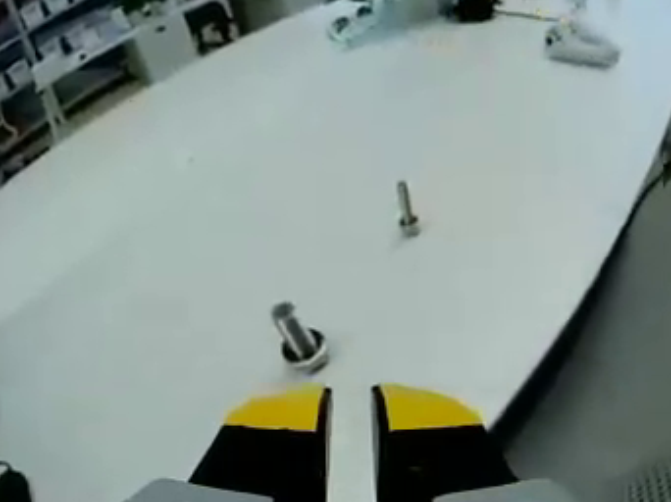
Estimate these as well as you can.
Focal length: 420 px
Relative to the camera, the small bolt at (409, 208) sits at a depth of 0.41 m.
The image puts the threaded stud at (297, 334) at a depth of 0.31 m.
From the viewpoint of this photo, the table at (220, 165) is 0.62 m away.
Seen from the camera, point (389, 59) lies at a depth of 0.77 m.
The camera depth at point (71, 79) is 4.04 m.
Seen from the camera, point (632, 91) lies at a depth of 0.50 m.
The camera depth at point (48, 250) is 0.59 m.
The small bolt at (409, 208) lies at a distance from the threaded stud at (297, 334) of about 0.18 m.
